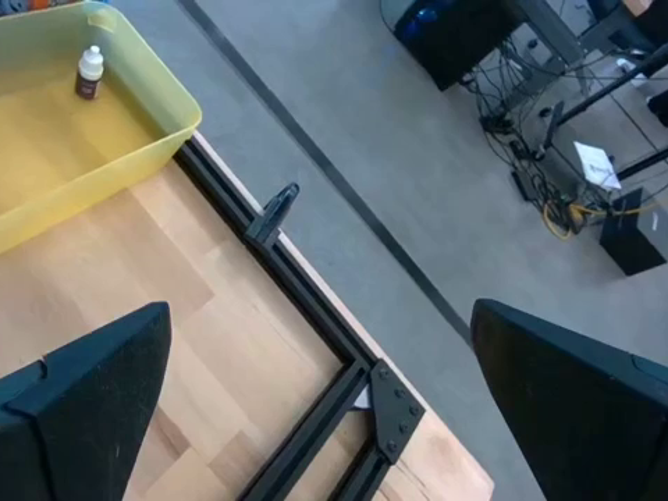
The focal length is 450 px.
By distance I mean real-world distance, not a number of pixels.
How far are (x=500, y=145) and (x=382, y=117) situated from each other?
85.1 centimetres

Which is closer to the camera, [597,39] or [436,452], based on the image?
[436,452]

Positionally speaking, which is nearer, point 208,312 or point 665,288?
point 208,312

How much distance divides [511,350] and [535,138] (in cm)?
296.4

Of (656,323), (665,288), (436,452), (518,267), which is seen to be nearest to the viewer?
(436,452)

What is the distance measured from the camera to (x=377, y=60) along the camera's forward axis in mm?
2279

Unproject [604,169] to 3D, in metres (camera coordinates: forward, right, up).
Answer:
(2.757, 1.553, 0.471)

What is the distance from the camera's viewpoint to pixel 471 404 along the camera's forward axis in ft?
5.34

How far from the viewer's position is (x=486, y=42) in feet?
7.46

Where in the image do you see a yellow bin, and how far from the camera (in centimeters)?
(13,125), 31.3 centimeters

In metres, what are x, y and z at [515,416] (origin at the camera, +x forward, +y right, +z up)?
(0.097, 0.037, -0.034)

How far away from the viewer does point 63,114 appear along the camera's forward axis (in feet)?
1.11

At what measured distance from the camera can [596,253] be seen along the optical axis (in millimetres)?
2622

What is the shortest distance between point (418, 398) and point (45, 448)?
370mm

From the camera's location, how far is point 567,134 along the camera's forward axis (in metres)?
2.92

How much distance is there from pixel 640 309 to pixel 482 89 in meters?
1.48

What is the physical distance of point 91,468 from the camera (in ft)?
0.23

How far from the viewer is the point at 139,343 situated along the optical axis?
0.09 m
